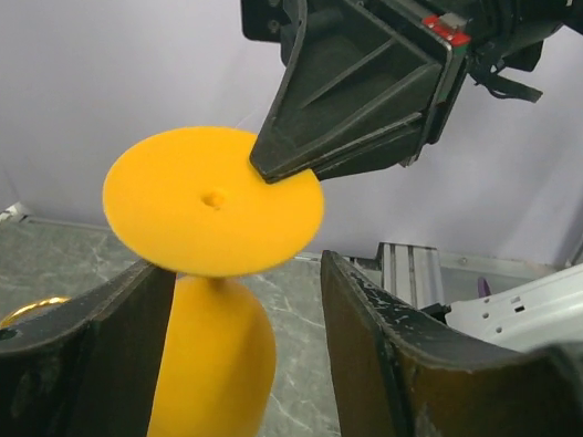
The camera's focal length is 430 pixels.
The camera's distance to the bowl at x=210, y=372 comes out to 7.6 inches.
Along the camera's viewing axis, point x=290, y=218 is 5.7 inches out.
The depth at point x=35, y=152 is 29.4 inches.
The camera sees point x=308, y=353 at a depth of 22.9 inches.
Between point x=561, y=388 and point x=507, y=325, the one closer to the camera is point x=561, y=388.
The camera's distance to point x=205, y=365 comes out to 7.6 inches.
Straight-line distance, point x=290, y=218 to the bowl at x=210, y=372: 3.7 inches.
